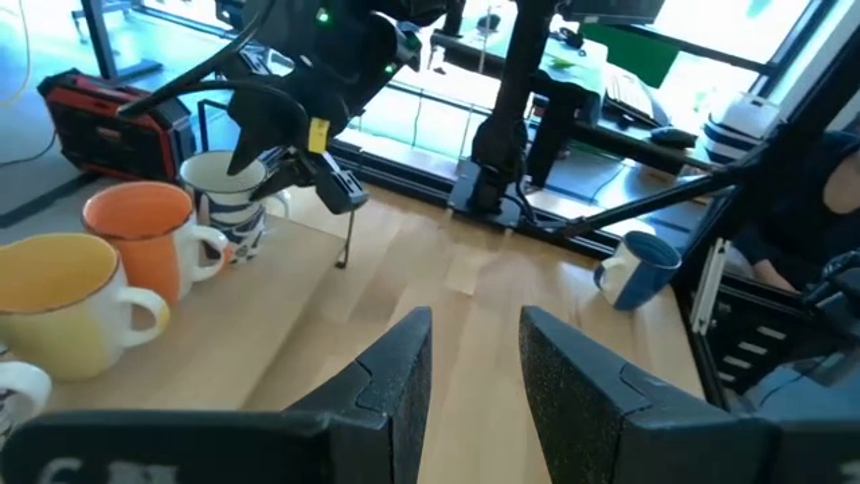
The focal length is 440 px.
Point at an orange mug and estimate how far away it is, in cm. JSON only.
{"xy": [139, 214], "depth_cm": 40.7}
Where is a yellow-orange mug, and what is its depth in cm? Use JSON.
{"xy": [70, 330], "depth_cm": 31.5}
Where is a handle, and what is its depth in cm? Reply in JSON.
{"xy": [139, 296], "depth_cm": 34.0}
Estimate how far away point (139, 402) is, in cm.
35.6
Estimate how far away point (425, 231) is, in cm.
70.8
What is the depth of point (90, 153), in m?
1.812
